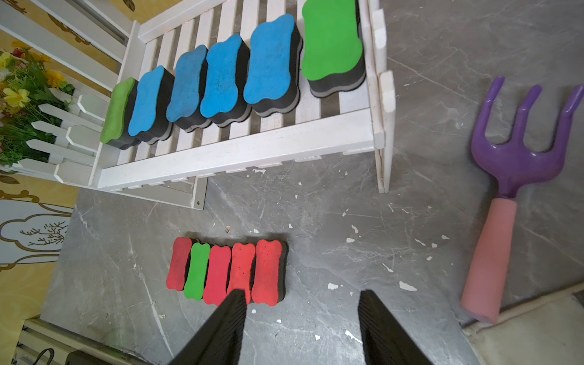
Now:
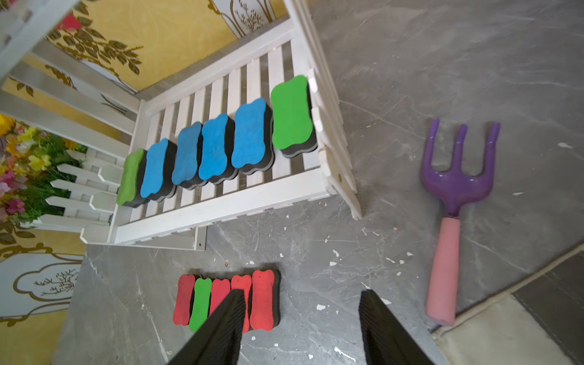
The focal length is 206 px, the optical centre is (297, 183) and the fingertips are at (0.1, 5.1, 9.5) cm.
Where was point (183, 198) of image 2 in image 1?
[180, 141]
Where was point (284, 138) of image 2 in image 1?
[319, 65]
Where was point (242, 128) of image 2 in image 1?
[260, 53]
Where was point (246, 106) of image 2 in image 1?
[266, 24]
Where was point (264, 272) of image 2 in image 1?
[270, 243]
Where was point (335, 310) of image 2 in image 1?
[349, 291]
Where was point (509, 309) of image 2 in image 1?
[566, 311]
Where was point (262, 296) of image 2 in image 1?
[266, 268]
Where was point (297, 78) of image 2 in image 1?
out of view
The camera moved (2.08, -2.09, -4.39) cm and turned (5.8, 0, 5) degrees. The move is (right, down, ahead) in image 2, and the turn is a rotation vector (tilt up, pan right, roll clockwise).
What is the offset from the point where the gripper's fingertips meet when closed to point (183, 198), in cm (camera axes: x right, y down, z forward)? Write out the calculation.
Match in image 1: (180, 141)
Lens distortion: small, but non-square pixels can throw off triangulation
Estimated depth ≈ 24.1 cm
Right of the camera ≈ -13.5 cm
Down from the camera ≈ 1.6 cm
From the fingertips = (right, down, depth) - fingertips = (-13.5, 1.6, 24.1) - (0.1, 5.1, 9.5) = (-13.6, -3.5, 14.6) cm
Between the fingers? no
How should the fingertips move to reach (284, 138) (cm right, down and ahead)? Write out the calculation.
Match in image 1: (319, 65)
Lens distortion: small
Without the rotation = (319, 65) rotated by (-5.8, 0, -5) degrees = (309, 90)
Shift in y = 90 - 138 = -48 px
Pixels from centre = 90 - 183 = -93 px
Depth = (focal length * move down - pixels from centre * move ahead) / shift = (206 * (-2.09) - (-93) * (-4.39)) / (-48) = (-430.54 - 408.27) / (-48) = -838.81 / (-48) = 17.5 cm
Right of the camera ≈ -1.1 cm
Down from the camera ≈ -3.6 cm
From the fingertips = (right, down, depth) - fingertips = (-1.1, -3.6, 17.5) - (0.1, 5.1, 9.5) = (-1.2, -8.7, 8.0) cm
Between the fingers? no
